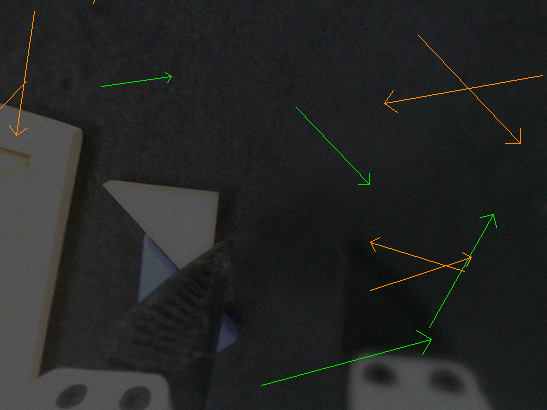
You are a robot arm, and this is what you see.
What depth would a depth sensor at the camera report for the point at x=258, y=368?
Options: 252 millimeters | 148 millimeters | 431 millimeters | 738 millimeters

148 millimeters

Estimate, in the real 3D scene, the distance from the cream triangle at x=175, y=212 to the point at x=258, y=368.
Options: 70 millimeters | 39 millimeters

70 millimeters

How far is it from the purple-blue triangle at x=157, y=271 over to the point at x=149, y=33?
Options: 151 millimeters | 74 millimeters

74 millimeters

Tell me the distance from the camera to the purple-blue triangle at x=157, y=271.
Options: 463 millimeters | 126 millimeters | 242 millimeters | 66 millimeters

126 millimeters

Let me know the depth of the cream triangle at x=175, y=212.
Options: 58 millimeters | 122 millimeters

122 millimeters

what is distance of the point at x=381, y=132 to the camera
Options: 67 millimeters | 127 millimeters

127 millimeters

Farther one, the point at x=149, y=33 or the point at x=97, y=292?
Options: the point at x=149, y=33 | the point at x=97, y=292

the point at x=97, y=292

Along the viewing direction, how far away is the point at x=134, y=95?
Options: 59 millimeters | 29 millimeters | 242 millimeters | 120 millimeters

120 millimeters

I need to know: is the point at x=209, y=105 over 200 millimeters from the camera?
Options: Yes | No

No

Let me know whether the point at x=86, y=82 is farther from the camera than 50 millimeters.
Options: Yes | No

Yes

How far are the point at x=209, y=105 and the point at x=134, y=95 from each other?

23 millimeters

